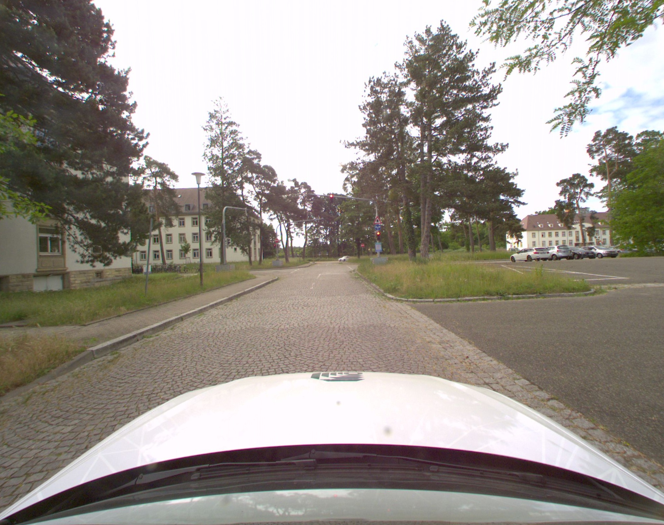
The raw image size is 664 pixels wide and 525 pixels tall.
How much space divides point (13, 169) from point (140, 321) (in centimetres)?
696

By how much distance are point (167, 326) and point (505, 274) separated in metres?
11.4

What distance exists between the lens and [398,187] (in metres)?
26.0

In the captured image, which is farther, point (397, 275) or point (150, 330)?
point (397, 275)

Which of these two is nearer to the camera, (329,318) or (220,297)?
(329,318)

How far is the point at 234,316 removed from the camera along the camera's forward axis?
8.68 metres

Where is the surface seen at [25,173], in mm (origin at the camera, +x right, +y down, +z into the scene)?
(-9686, -2769, 9908)

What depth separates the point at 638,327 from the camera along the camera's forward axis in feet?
18.2

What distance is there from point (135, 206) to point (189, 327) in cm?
1091

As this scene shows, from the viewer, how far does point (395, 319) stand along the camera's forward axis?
23.9 ft

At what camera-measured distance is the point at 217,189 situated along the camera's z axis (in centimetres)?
4407

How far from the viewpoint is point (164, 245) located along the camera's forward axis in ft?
229

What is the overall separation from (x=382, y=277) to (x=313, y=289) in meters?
3.40

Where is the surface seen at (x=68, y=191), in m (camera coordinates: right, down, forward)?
(-9.77, -2.62, 11.65)

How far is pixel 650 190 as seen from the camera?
2774 centimetres

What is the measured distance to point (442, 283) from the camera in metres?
11.1

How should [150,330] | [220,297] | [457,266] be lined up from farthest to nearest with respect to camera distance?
[457,266] > [220,297] > [150,330]

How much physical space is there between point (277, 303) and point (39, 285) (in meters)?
20.4

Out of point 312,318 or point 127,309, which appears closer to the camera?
point 312,318

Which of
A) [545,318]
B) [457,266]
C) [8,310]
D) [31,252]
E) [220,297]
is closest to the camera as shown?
[545,318]

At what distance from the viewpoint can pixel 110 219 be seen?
15.3m

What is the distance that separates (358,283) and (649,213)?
32.3 metres

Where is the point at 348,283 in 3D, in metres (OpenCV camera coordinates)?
(0.90, 1.10, 17.00)
